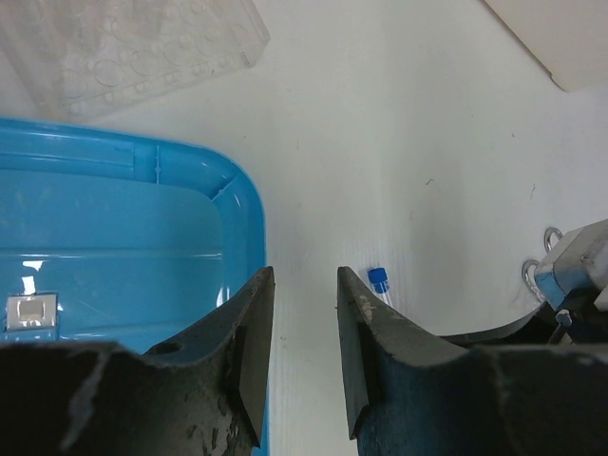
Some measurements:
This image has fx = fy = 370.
<question>Depth of the small blue stopper seen at (378, 278) from the viewer (cm)? Reply in plain English.</question>
<answer>Its depth is about 27.1 cm.</answer>
<question>Depth of point (555, 23) from the viewer (cm)? Reply in plain English.</question>
<answer>Its depth is about 34.6 cm.</answer>
<question>Depth of point (581, 69) from the viewer (cm)? Reply in plain English.</question>
<answer>Its depth is about 37.5 cm.</answer>
<question>Depth of point (418, 49) from the viewer (cm)? Reply in plain English.</question>
<answer>Its depth is about 32.4 cm.</answer>
<question>Depth of point (318, 260) from the viewer (cm)? Reply in plain English.</question>
<answer>Its depth is about 26.2 cm.</answer>
<question>Depth of point (509, 368) from the viewer (cm)? Reply in plain English.</question>
<answer>Its depth is about 3.3 cm.</answer>
<question>How far does the camera sit from point (504, 97) (cm)? Reply in plain English.</question>
<answer>36.8 cm from the camera.</answer>
<question>Does the gap between the lens and point (104, 66) exceed 39 cm? Reply YES or NO.</question>
<answer>NO</answer>
